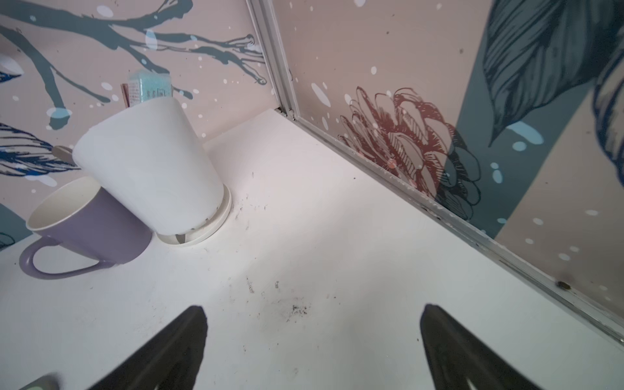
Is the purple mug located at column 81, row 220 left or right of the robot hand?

left

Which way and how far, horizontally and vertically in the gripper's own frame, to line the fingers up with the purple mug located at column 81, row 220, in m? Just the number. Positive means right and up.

-0.268, -0.050

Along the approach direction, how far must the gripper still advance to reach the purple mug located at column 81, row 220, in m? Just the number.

0.149

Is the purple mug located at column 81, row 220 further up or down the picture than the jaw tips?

up

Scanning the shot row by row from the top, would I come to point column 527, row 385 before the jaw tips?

no

